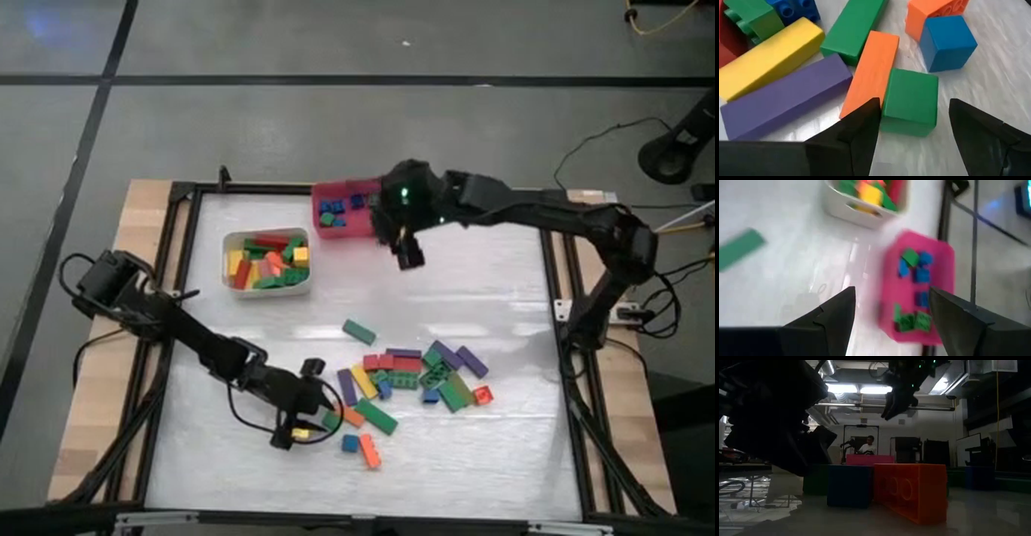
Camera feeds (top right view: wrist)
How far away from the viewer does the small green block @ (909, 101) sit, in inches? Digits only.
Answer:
4.0
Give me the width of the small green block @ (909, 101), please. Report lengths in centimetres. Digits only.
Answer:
3.0
